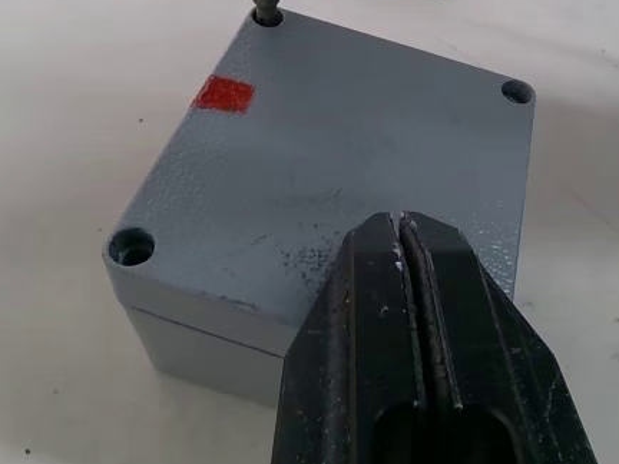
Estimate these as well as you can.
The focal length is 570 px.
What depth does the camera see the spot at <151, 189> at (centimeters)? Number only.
10.5

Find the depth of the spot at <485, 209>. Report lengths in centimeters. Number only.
10.8

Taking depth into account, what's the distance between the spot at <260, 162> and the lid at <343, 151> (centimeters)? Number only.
1.7

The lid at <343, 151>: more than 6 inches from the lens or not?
no

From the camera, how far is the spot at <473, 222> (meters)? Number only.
0.105

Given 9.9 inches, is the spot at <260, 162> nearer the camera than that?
yes

